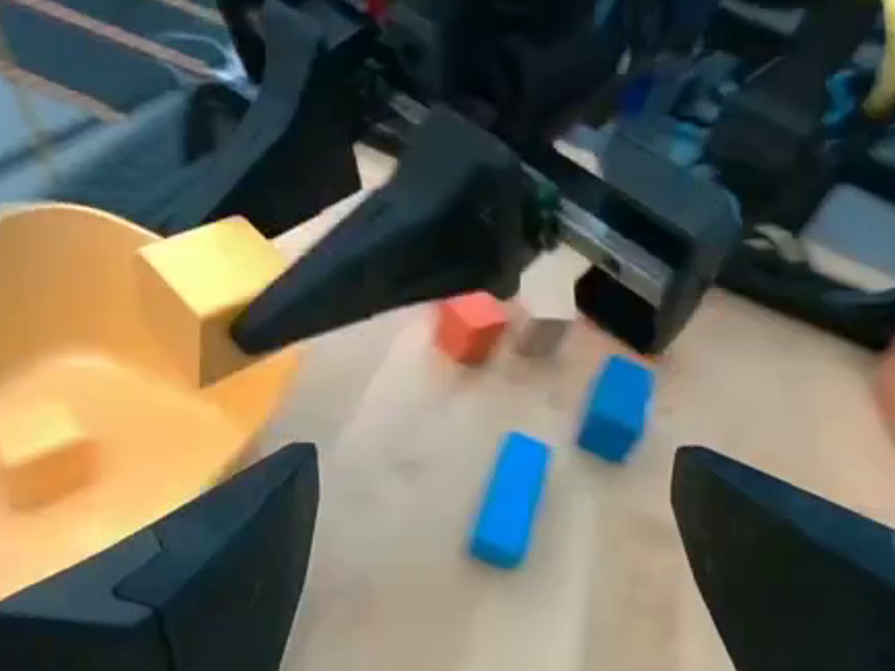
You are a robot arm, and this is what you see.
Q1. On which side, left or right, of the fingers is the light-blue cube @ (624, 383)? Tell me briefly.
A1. For the light-blue cube @ (624, 383), it's right.

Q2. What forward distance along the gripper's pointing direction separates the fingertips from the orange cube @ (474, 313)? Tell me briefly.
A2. Still 29.8 centimetres.

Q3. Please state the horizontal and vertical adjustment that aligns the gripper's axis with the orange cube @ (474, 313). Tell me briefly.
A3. It's 1.2 centimetres right and 5.2 centimetres down.

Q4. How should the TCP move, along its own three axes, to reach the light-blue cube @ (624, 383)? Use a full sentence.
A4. Move the gripper 10.2 centimetres right, 8.9 centimetres down and 27.6 centimetres forward.

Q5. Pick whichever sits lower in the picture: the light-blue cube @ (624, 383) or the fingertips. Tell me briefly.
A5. The fingertips are lower in the picture.

